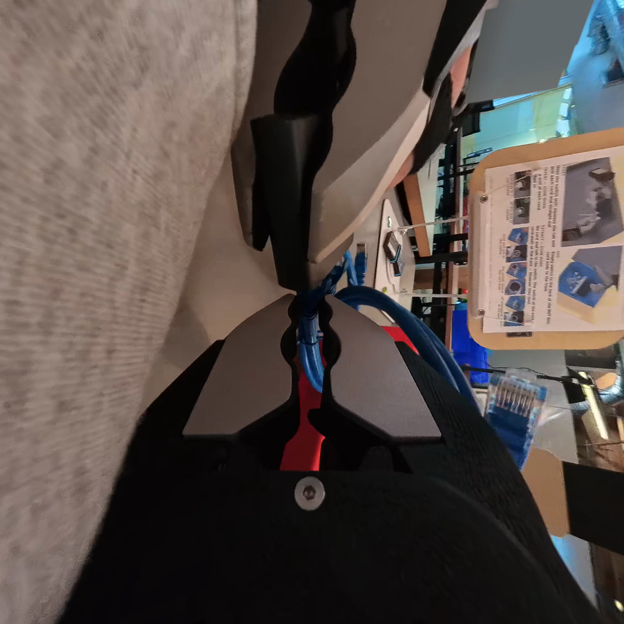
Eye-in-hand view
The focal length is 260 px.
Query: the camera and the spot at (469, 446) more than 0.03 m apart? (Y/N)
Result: Y.
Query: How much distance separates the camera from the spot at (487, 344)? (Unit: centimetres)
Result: Around 48.6 cm.
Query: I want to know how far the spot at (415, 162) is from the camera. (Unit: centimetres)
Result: Around 9.8 cm.
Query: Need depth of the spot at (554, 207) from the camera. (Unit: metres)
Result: Around 0.420 m.
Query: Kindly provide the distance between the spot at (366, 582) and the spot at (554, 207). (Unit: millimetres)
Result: Around 577 mm.
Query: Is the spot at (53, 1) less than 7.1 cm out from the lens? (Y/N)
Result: Y.
